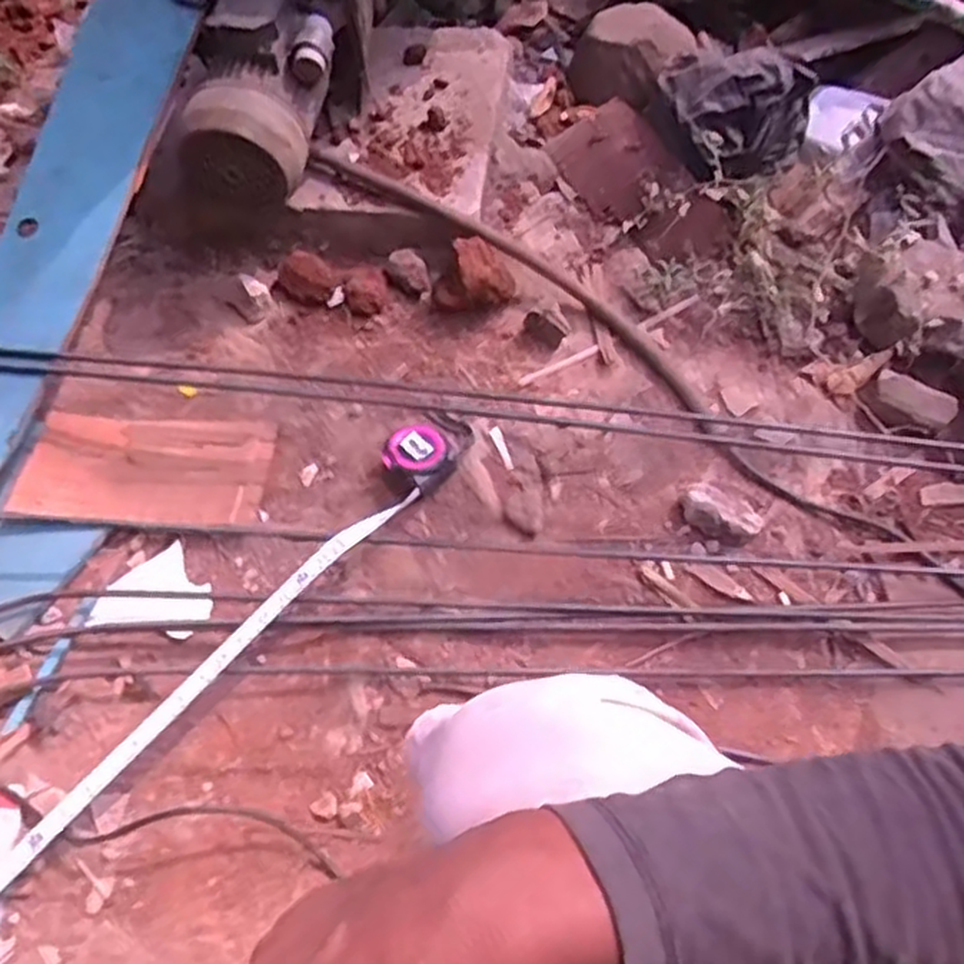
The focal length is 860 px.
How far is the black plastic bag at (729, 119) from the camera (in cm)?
105.5
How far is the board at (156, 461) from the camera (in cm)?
91.8
